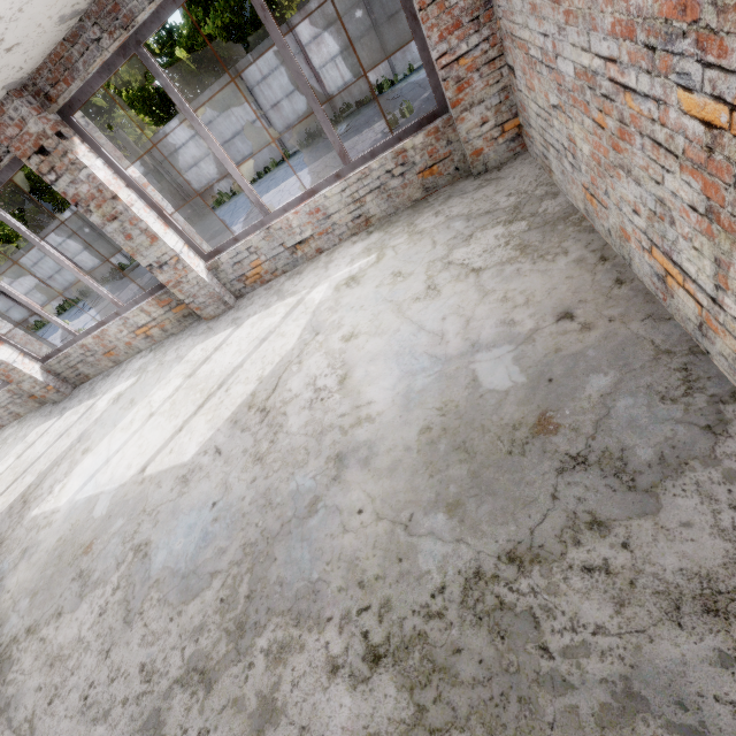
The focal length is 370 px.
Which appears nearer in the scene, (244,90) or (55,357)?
(55,357)

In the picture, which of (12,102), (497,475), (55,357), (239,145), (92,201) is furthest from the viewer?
(239,145)

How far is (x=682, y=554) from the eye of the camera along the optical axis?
5.04ft

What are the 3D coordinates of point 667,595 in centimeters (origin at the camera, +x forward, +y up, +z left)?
(149, -92, -121)

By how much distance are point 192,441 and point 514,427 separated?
3.36 m

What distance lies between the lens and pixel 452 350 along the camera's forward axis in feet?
9.51

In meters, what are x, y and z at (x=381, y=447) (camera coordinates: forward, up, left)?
(2.67, -0.58, -0.10)

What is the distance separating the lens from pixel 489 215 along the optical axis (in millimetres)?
3775

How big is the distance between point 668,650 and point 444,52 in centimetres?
468

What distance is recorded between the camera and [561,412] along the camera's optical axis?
2158 millimetres

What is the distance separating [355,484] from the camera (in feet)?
8.48

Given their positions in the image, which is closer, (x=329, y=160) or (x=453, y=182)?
(x=453, y=182)

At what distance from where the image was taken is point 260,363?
430 cm

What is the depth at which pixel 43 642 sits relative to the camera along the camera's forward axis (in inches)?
128

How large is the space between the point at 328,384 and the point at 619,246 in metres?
2.50

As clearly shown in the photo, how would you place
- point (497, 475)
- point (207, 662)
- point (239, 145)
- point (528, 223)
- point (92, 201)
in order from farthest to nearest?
point (239, 145) > point (92, 201) > point (528, 223) > point (207, 662) > point (497, 475)

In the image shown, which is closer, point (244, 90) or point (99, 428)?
point (99, 428)

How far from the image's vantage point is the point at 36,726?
2721 mm

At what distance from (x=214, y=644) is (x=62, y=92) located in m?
5.51

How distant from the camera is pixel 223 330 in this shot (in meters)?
5.47

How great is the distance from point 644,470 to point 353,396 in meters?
2.02

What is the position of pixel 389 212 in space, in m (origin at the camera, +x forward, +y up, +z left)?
(4.91, 2.08, -0.28)

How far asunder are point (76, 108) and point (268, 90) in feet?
49.0
